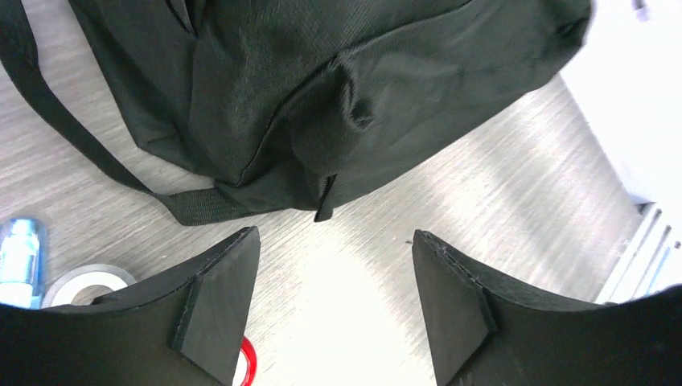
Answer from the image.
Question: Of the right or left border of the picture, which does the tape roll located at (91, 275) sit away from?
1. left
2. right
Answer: 2.

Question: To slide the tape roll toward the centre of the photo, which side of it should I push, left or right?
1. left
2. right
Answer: 1.

